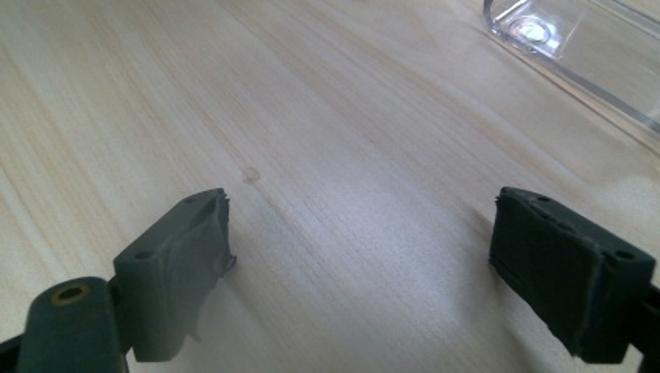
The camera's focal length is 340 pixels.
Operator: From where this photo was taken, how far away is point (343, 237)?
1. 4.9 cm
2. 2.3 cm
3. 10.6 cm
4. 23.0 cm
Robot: 3
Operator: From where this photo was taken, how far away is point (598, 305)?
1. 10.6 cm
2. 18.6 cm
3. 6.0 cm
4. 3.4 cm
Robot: 3
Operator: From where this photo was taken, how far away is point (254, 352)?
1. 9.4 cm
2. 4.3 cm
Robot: 1
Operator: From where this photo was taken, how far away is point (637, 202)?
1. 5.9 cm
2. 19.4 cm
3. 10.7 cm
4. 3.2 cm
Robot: 3
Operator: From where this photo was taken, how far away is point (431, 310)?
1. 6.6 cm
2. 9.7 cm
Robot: 2
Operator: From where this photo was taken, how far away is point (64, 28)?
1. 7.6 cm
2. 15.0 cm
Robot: 2
